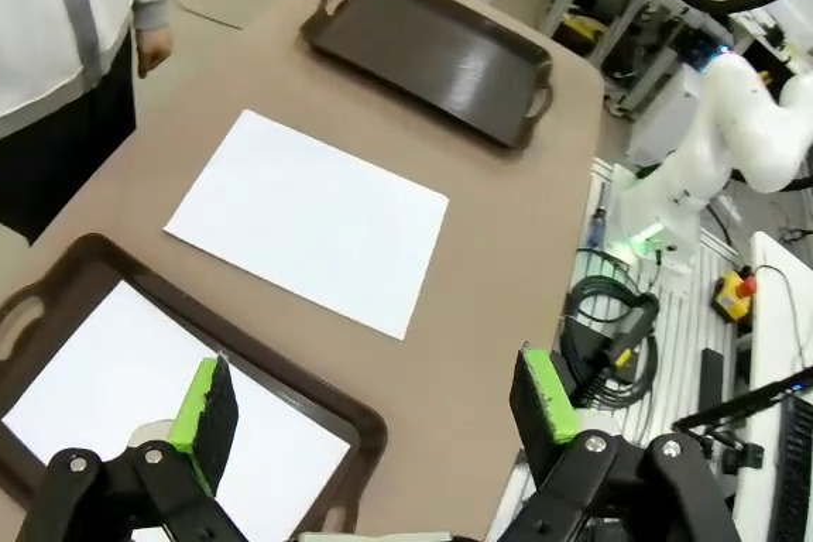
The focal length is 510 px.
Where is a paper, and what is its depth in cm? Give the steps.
Position in the image: (330, 227)
Opposite edges: (204, 172), (425, 269)
Span in the image = sqrt((425 - 204)^2 + (269 - 172)^2) = 241 px
Physical span: about 29.9 cm
Depth = focal length * physical span / span in the image = 510 * 29.9 / 241 = 63.3 cm
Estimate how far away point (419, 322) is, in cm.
58.4
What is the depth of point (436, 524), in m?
0.471
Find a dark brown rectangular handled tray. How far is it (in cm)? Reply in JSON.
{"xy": [89, 270], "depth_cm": 50.6}
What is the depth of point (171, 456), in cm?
9.3
